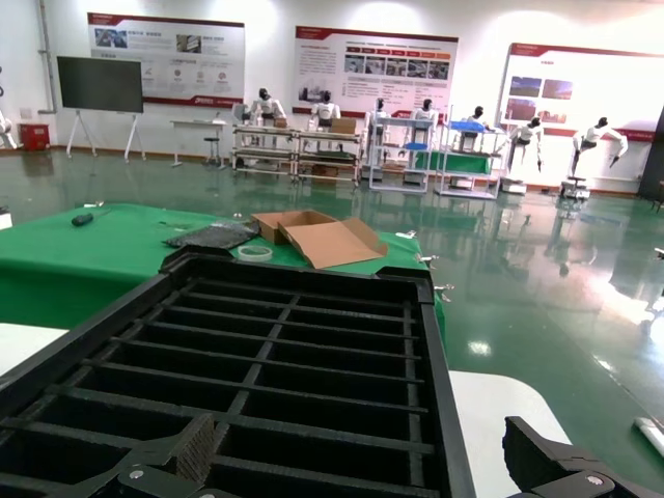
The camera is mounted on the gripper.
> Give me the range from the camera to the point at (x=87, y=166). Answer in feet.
Roughly 20 feet.
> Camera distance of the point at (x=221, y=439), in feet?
Roughly 1 foot.
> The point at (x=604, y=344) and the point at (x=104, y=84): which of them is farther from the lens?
The point at (x=104, y=84).
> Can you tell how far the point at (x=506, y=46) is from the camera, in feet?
Roughly 21 feet.
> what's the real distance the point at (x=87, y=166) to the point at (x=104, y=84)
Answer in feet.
Roughly 4 feet.
